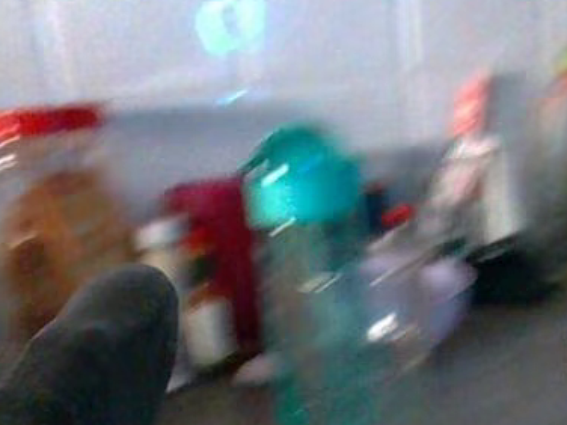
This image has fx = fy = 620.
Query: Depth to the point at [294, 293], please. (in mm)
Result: 356 mm
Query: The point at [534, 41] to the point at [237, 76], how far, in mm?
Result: 359 mm
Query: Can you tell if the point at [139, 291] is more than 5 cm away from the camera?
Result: yes
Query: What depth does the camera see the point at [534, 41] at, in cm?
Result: 72.4 cm
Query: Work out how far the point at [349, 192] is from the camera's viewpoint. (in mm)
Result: 363 mm
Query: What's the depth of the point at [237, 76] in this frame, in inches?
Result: 25.4 in
